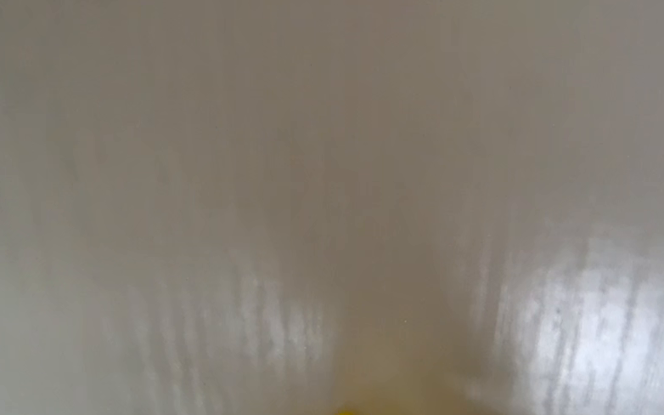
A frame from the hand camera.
What depth does the camera see the point at <77, 326> at?
A. 4.9 centimetres
B. 14.9 centimetres
C. 8.5 centimetres
C

Compare the depth of the point at <526, 398> and the point at <574, 48>. Which is farther?
A. the point at <526, 398>
B. the point at <574, 48>
A

Compute the norm of the vector from the point at <481, 298> to the point at <574, 48>.
A. 1.0 centimetres
B. 3.2 centimetres
C. 1.4 centimetres
D. 2.1 centimetres
B

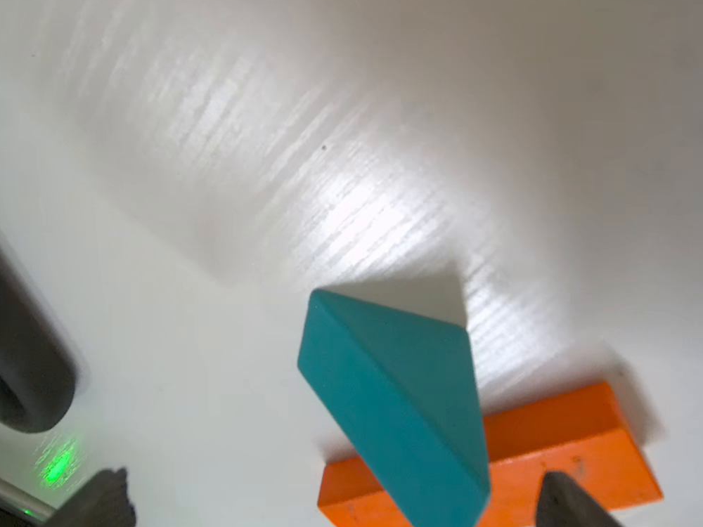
What depth does the camera see the point at <555, 443> at?
A. 12.0 centimetres
B. 25.9 centimetres
C. 8.2 centimetres
D. 17.6 centimetres
A

Compare the depth of the point at <687, 158> and the point at <529, 447>. Which is farther?
A. the point at <529, 447>
B. the point at <687, 158>
A

Compute the norm of the vector from the point at <580, 440> to the point at <555, 443>.
0.6 centimetres.

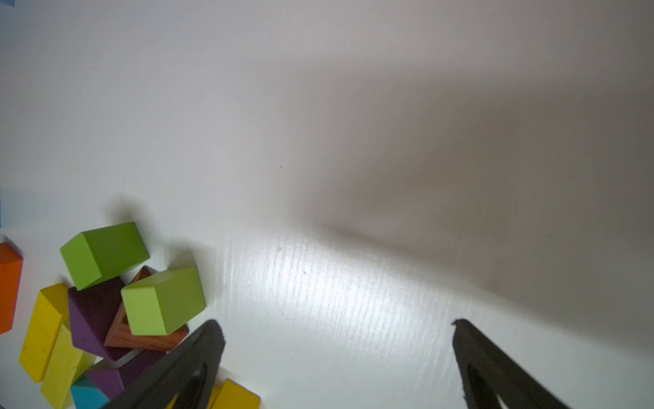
What depth does the camera see the point at <317, 131> at?
A. 21.6 centimetres
B. 35.7 centimetres
C. 7.9 centimetres
D. 13.0 centimetres
D

Compare the depth of the point at <361, 186> and the point at <174, 182>. Which is farther?
A. the point at <174, 182>
B. the point at <361, 186>
A

Compute the norm of the vector from the point at <174, 182> to the point at <361, 186>.
A. 6.5 centimetres
B. 24.6 centimetres
C. 12.6 centimetres
C

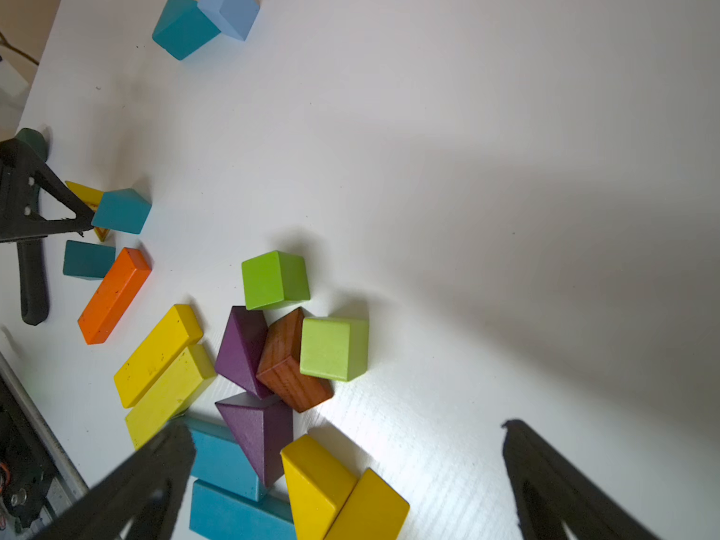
What depth does the camera see the point at <305, 444> at?
A. 4.8 centimetres
B. 19.2 centimetres
C. 9.6 centimetres
B

Compare the depth of the point at <165, 179> and the point at <666, 54>. Which is farther?
A. the point at <666, 54>
B. the point at <165, 179>
B

Compute the norm of the vector from the point at <666, 54> to the point at <513, 468>.
A. 19.4 centimetres
B. 32.3 centimetres
C. 11.6 centimetres
A

